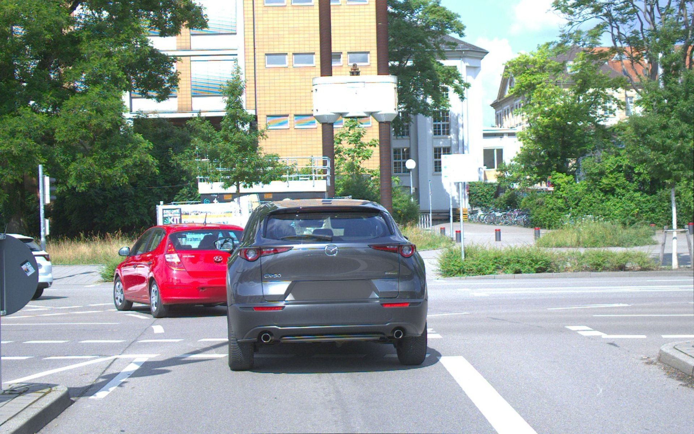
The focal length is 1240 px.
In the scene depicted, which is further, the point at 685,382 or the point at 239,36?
the point at 239,36

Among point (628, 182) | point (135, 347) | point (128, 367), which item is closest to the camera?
point (128, 367)

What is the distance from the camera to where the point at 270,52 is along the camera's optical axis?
73.2m

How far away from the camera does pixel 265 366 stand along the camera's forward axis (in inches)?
421

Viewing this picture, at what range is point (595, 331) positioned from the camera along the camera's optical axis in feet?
47.1

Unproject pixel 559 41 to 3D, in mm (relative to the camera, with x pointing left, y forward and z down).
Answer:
(-12849, 73983, -10142)

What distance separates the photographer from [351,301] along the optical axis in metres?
10.3

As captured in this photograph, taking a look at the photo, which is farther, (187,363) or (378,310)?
(187,363)

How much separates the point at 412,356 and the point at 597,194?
186ft

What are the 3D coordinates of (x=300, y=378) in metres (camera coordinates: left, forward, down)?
(0.38, 10.62, 1.42)

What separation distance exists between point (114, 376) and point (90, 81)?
3752 centimetres

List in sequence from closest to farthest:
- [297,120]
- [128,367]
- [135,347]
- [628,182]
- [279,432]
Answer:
[279,432]
[128,367]
[135,347]
[628,182]
[297,120]

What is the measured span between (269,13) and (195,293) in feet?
185

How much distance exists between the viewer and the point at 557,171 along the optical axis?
72856mm

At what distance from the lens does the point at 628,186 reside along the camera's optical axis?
64.9 meters

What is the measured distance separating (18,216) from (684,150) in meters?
34.1

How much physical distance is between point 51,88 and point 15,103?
1441 millimetres

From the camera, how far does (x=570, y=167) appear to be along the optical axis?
7293 centimetres

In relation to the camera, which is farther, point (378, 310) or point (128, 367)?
point (128, 367)

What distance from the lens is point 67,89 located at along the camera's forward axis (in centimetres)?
4766

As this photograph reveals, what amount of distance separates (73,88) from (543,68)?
109 feet

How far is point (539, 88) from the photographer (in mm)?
72734

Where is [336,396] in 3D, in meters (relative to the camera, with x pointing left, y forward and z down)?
(0.06, 9.73, 1.43)
